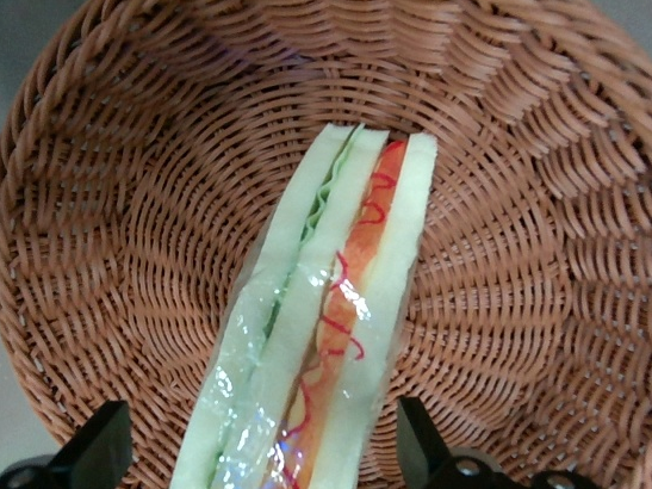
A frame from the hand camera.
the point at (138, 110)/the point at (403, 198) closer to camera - The point at (403, 198).
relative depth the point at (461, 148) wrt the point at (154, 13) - 3 centimeters.
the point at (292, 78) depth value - 19 centimeters.
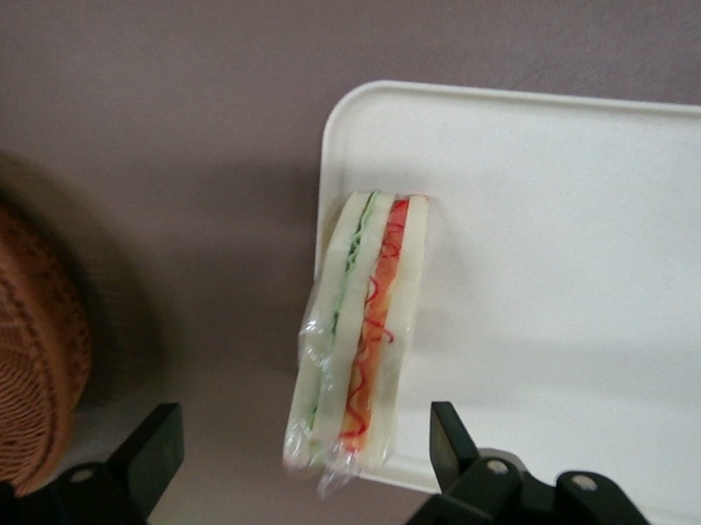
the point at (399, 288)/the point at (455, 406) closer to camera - The point at (399, 288).
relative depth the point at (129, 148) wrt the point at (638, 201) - 5 centimeters.
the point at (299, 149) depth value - 26 centimeters.
